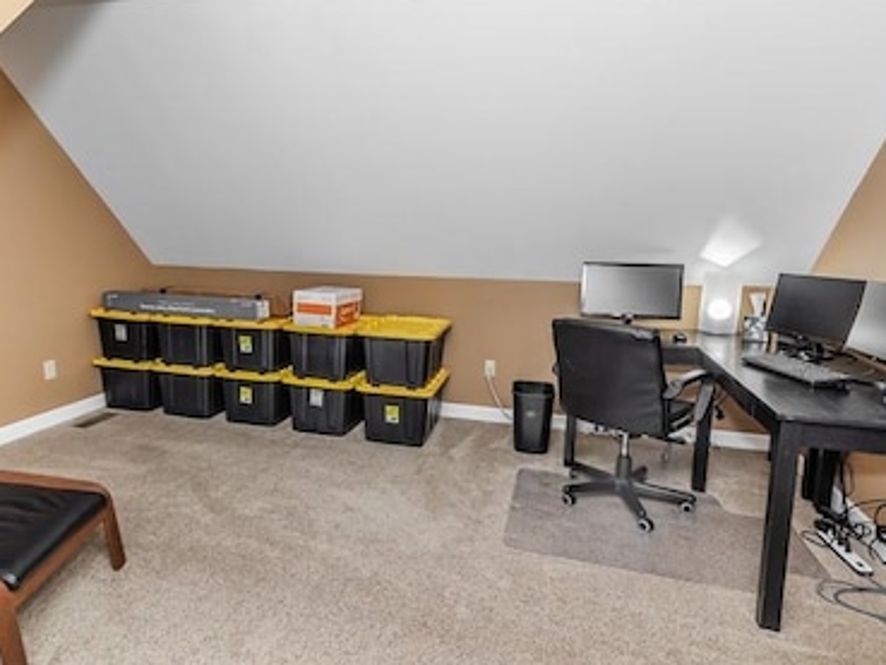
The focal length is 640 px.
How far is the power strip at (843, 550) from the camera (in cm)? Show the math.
Endpoints: (819, 530), (870, 576)
Physical span ≈ 28.0 cm
Span in the image = √((870 - 819)² + (576 - 530)²) = 69 px
Depth = focal length · physical span / span in the image = 640 · 28.0 / 69 = 259.7 cm
